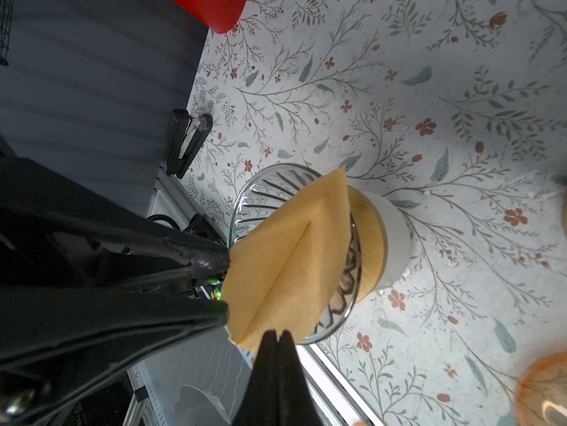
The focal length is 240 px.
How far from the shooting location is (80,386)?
0.268 ft

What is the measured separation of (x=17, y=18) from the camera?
13.03 inches

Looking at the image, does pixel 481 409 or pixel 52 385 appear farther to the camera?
pixel 481 409

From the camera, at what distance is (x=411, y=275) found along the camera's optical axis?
0.251 meters

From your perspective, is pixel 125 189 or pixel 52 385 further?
pixel 125 189

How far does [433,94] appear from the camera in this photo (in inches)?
9.34

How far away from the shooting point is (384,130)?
26.5 cm

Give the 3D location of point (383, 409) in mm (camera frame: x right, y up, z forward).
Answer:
(109, -200, 268)

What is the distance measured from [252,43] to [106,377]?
0.445 m

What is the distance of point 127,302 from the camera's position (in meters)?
0.070

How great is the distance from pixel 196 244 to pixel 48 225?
0.149 feet

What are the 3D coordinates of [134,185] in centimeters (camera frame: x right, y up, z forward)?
(-36.7, 6.3, 57.8)

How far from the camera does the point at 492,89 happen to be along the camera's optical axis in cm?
21.1

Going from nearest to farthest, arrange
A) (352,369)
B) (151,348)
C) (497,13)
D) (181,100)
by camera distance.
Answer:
(151,348), (497,13), (352,369), (181,100)

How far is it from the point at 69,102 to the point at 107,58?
101 millimetres

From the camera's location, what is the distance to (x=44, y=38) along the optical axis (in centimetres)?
35.8

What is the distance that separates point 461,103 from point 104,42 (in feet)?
1.794

